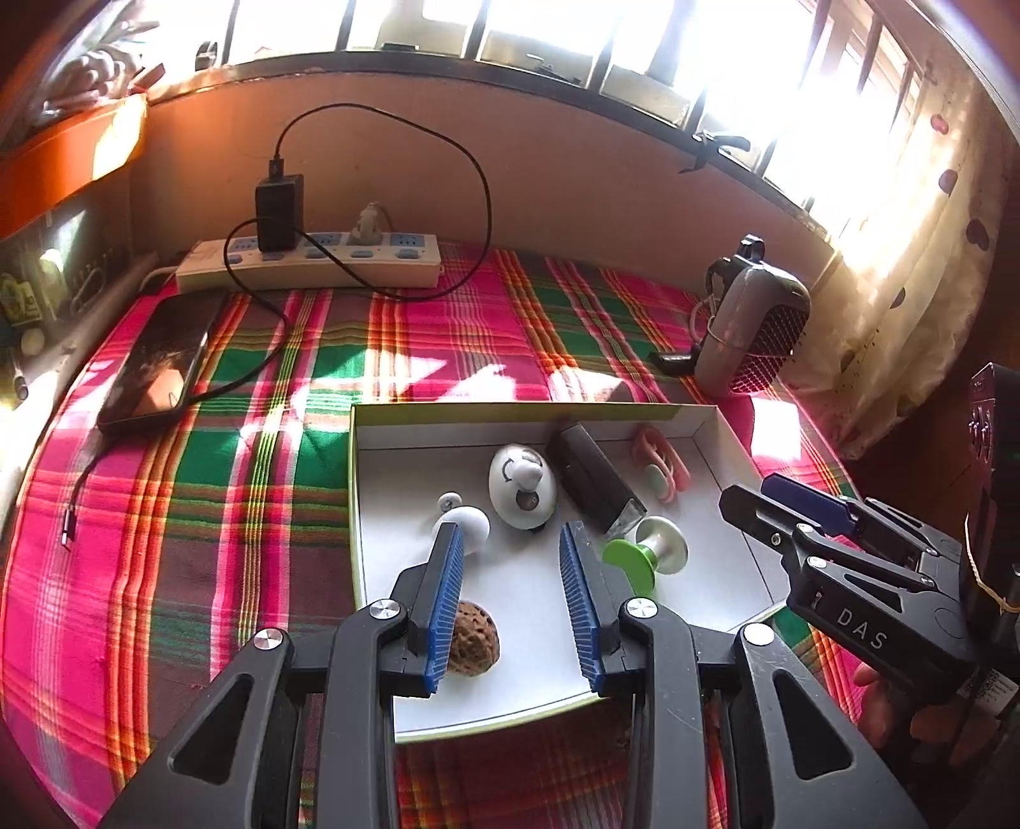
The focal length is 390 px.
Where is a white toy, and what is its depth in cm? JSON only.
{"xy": [522, 484], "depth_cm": 18.7}
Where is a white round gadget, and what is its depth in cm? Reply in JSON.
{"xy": [472, 522], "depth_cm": 16.6}
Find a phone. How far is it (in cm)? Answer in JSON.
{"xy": [185, 317], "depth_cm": 21.8}
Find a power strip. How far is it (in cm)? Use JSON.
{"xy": [405, 260], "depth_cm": 30.8}
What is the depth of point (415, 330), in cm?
28.2
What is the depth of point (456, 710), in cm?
13.0
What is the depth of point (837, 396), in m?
0.595
